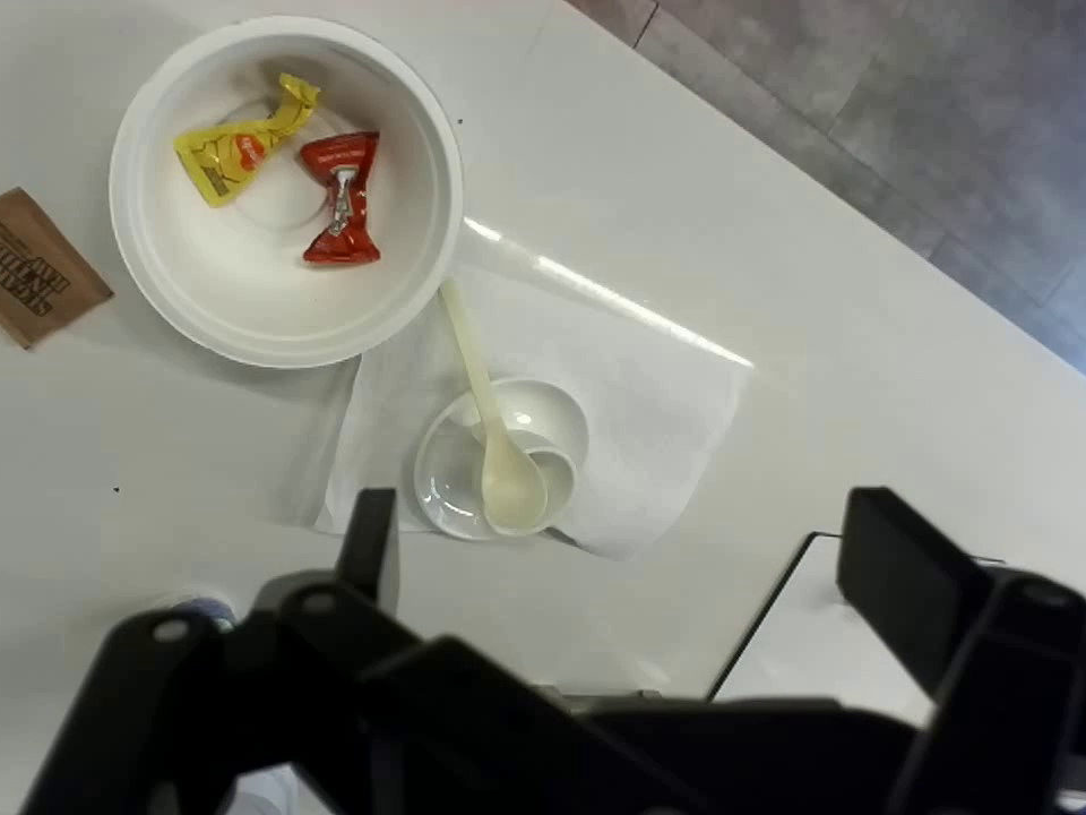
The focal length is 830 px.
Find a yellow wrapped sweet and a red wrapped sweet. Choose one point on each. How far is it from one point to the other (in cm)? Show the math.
Yellow wrapped sweet: at (232, 152), depth ≈ 37.7 cm
Red wrapped sweet: at (344, 204), depth ≈ 41.1 cm
Difference across the image ≈ 4.8 cm
Depth difference = 41.1 - 37.7 = 3.4 cm
Total distance = sqrt(difference across the image^2 + depth difference^2) = sqrt(4.8^2 + 3.4^2) = 5.9 cm
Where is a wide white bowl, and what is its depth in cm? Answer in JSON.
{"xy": [226, 301], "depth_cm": 39.3}
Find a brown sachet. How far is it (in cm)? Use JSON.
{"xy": [19, 267], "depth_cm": 38.4}
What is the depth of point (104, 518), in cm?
46.3
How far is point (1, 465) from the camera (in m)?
0.429
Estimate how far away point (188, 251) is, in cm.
38.2
